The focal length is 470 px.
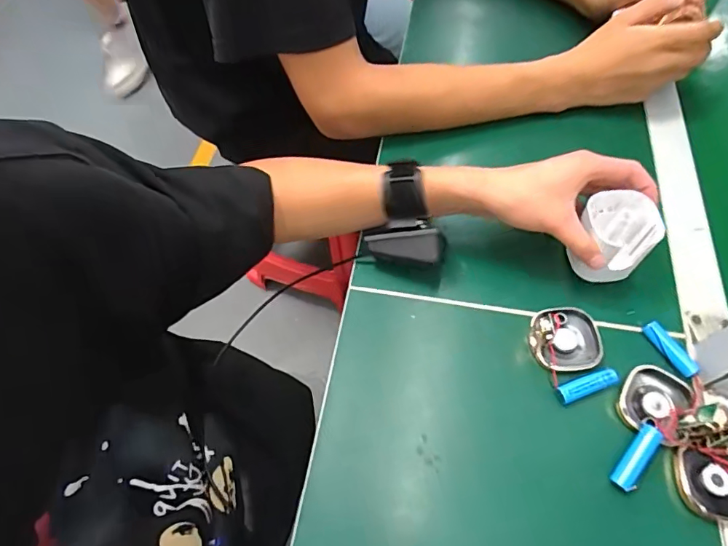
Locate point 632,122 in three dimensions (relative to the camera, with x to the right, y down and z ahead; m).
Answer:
(0.313, -0.176, 0.538)

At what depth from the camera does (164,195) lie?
0.304m

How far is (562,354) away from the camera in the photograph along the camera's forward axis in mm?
395

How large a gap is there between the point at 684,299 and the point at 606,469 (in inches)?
6.85

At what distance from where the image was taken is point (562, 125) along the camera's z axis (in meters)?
0.540

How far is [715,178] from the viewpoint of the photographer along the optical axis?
0.826 m

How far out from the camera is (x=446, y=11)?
71.2 cm

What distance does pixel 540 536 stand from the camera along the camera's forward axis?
1.142 feet

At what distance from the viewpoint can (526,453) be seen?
1.225 ft

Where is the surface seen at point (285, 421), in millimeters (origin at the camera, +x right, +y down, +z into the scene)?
(-84, 158, 513)

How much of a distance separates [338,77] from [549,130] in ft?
0.831

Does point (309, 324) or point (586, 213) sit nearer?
point (586, 213)

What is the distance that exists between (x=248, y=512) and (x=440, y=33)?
702mm

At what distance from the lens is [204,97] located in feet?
2.245

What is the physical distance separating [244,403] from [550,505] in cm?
30.4

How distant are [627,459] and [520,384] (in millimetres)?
90

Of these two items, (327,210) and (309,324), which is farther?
(309,324)

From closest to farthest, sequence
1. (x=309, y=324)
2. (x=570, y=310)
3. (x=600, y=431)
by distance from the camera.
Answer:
(x=600, y=431) < (x=570, y=310) < (x=309, y=324)

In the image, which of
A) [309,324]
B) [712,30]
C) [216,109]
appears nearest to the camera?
[712,30]

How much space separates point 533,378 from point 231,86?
53.2 cm

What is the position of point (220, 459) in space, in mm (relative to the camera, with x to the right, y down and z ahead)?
(-137, 177, 458)

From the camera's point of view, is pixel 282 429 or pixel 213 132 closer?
pixel 282 429

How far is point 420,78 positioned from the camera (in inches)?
19.20
